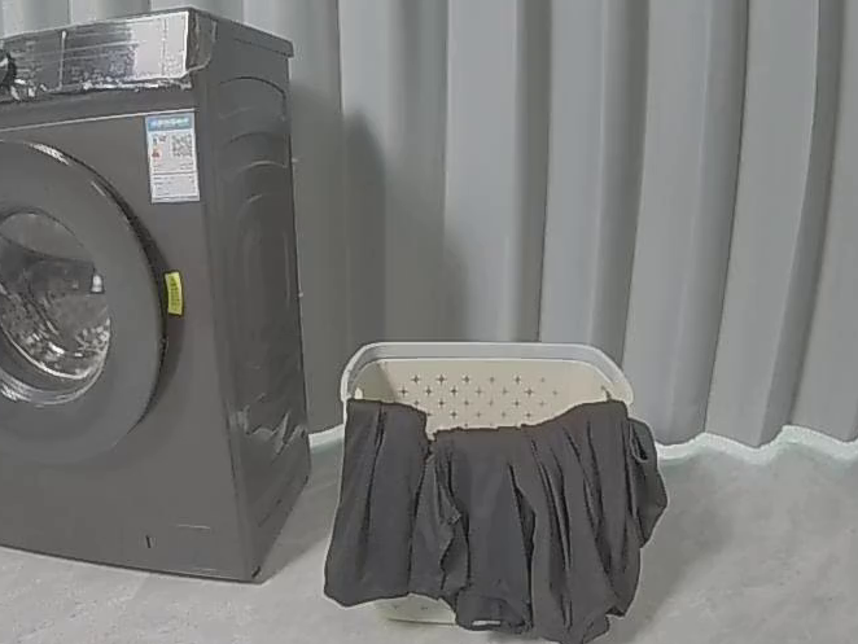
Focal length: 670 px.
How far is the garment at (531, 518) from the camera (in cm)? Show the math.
Physical size ≈ 40.3 cm
Edge pixels: (340, 492), (649, 534)
Size in pixels = √((649 - 340)² + (534 - 492)²) = 312 px
Depth = focal length × physical size / size in pixels = 670 × 40.3 / 312 = 86.5 cm
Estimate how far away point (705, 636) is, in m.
0.892
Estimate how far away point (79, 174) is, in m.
0.797
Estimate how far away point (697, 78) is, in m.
1.177
